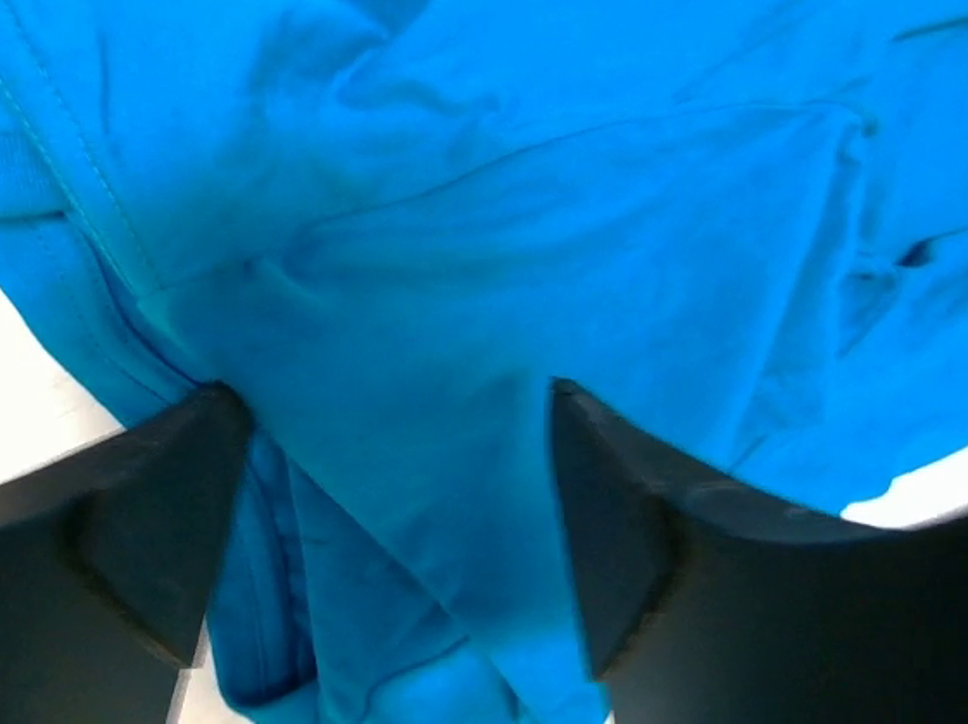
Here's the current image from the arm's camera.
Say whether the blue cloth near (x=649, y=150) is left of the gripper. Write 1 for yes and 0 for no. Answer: 0
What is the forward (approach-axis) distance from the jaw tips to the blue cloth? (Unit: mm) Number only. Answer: 60
